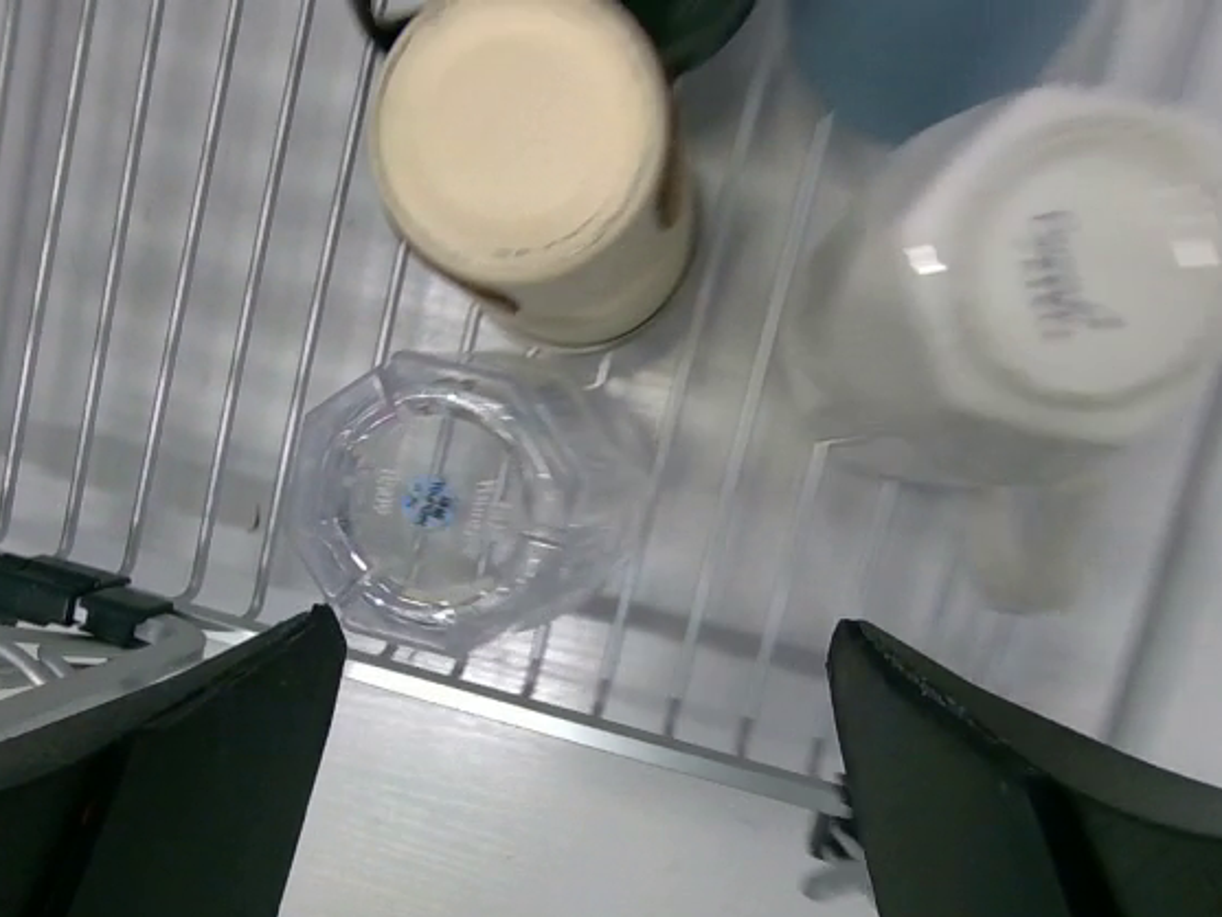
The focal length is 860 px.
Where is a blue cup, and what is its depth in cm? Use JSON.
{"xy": [929, 55], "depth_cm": 20.1}
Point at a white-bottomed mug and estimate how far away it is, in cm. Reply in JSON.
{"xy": [1049, 275], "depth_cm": 14.4}
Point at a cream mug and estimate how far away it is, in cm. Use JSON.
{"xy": [534, 159], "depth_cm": 17.6}
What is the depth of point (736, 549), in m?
0.31
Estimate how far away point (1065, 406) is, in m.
0.15
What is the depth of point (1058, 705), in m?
0.31
